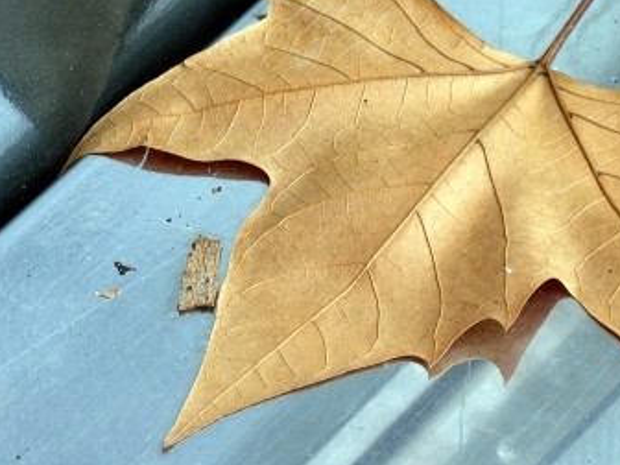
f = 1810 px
Test: the small wood chip at <202, 275> width greater than 2 centimetres? Write 1 for yes and 0 for no. 0
Distance of the small wood chip at <202, 275> from the lens? No need to be exact. Don't use digits. thirty-two centimetres
Distance of the dry maple leaf at <449, 194> from the lens? No need to be exact. Don't use digits. thirty centimetres
